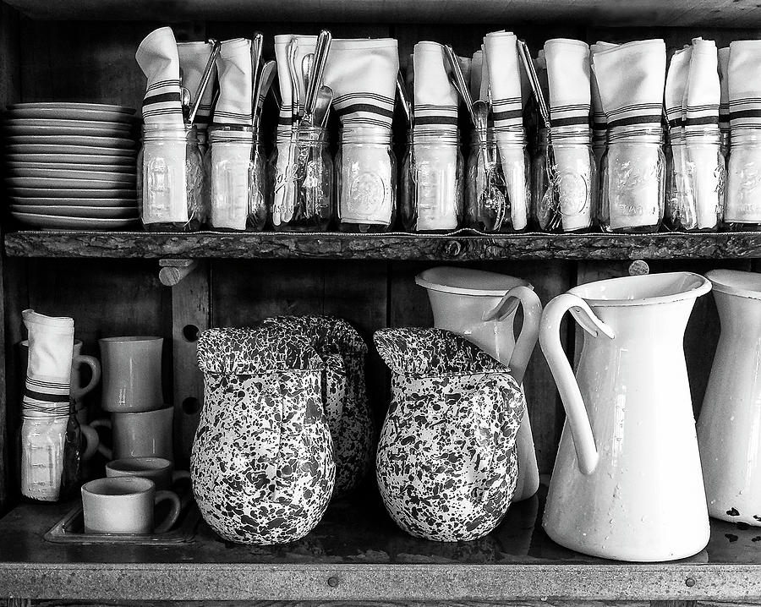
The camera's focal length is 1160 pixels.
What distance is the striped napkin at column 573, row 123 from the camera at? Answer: 1405 millimetres
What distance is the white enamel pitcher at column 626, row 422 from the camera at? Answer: 1336 millimetres
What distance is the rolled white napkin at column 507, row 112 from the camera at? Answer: 1405 millimetres
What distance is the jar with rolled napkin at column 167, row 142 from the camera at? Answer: 1387 millimetres
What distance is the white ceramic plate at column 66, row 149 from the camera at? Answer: 1405 millimetres
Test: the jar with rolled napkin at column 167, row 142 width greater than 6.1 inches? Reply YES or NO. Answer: NO
